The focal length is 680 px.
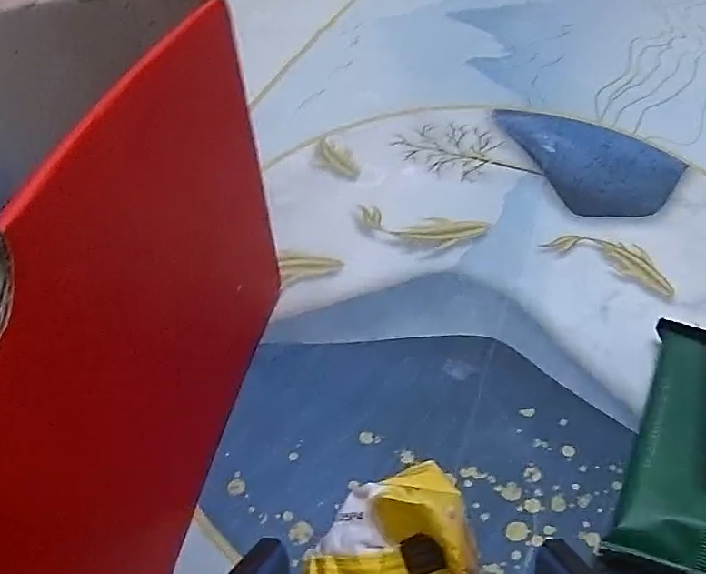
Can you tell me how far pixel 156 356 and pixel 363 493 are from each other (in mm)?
57

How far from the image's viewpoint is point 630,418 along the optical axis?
0.19 metres

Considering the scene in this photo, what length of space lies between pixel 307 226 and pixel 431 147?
0.227ft

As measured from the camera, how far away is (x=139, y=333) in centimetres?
14.4

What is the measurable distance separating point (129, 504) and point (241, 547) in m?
0.04

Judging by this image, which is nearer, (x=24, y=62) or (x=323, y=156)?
(x=24, y=62)

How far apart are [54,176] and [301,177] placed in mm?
173

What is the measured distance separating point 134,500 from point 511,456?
10.2 cm

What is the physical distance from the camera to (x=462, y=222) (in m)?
0.25

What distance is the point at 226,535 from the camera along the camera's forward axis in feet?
0.57

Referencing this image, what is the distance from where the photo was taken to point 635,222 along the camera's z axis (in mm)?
248

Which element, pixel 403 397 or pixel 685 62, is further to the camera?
pixel 685 62

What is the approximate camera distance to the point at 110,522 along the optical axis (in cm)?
13.5

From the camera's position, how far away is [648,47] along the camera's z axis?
35.6cm

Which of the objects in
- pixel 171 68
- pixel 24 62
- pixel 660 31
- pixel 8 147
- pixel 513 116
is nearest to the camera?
pixel 171 68

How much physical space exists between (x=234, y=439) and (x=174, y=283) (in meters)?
0.06

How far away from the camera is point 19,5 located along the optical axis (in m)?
0.18

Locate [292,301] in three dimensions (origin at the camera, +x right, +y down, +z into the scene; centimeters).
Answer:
(-2.1, 0.5, 23.1)

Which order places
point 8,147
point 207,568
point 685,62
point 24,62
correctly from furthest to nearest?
1. point 685,62
2. point 8,147
3. point 24,62
4. point 207,568

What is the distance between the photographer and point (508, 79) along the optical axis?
328 millimetres

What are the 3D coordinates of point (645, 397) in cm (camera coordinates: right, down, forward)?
(8.9, 3.2, 19.2)

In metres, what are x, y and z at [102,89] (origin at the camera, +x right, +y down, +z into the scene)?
(-0.075, -0.061, 0.190)

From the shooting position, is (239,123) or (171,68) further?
(239,123)
